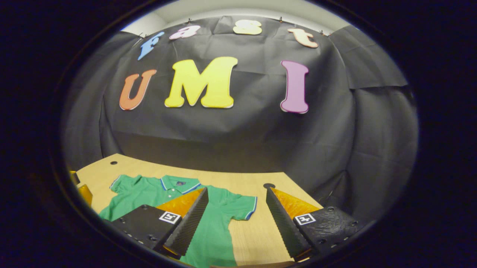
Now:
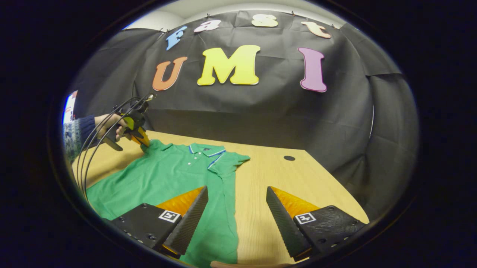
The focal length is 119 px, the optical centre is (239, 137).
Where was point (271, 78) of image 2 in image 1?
[247, 100]
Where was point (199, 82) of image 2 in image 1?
[166, 103]
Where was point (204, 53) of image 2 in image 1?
[174, 66]
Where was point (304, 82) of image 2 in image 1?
[285, 103]
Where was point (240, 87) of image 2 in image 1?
[213, 110]
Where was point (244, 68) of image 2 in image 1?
[217, 86]
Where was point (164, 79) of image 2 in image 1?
[130, 97]
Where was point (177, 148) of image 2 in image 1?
[148, 182]
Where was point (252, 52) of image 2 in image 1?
[227, 66]
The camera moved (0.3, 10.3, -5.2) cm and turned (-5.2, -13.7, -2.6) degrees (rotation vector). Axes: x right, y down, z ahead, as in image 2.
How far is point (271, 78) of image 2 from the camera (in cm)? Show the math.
Match in image 1: (247, 100)
Lens distortion: too large to triangulate
Depth ≈ 50.0 cm
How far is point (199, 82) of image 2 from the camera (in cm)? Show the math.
Match in image 1: (166, 103)
Lens distortion: too large to triangulate
Depth ≈ 58.2 cm
